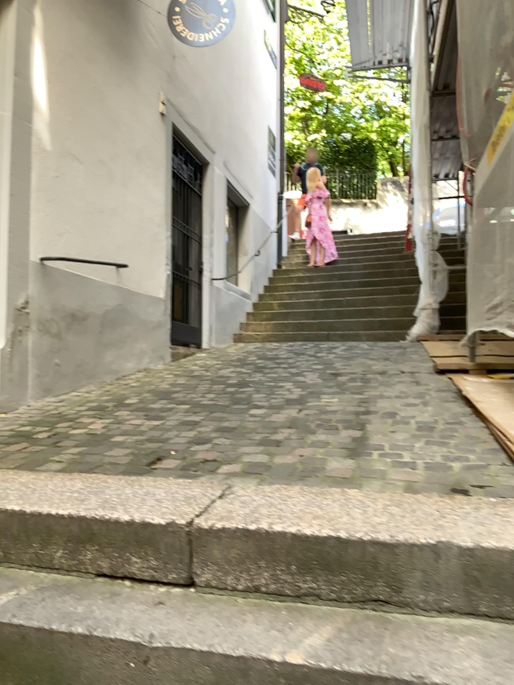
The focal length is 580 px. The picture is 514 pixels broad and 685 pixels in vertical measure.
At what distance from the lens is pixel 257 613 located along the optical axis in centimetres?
132

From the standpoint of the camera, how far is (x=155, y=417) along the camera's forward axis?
9.48 ft

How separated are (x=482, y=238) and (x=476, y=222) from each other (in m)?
0.10

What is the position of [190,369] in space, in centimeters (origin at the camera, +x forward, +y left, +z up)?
(462, 55, -23)

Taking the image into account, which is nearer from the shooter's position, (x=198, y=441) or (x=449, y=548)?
(x=449, y=548)

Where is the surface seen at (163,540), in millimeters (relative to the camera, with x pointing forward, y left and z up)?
(1484, 244, -516)

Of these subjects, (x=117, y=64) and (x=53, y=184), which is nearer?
(x=53, y=184)

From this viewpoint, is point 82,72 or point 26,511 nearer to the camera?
point 26,511

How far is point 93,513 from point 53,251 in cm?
246

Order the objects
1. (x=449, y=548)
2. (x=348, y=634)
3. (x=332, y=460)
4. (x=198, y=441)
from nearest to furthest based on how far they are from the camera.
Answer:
(x=348, y=634)
(x=449, y=548)
(x=332, y=460)
(x=198, y=441)

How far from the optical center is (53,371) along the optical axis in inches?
143

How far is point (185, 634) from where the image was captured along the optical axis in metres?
1.23

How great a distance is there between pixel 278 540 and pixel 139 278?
11.9ft

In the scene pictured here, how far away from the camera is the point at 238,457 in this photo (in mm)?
2107

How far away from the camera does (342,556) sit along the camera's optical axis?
1.35 metres

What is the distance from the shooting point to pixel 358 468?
1899 mm

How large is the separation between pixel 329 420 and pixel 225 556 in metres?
1.30

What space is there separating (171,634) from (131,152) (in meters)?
4.07

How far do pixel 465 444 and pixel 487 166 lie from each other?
1.95m

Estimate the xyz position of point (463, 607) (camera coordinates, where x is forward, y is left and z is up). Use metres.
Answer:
(1.29, -0.46, -0.60)

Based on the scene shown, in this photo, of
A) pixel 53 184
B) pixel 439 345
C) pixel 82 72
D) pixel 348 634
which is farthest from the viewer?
pixel 439 345

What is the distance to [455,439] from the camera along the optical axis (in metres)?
2.22

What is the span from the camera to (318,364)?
15.2 feet
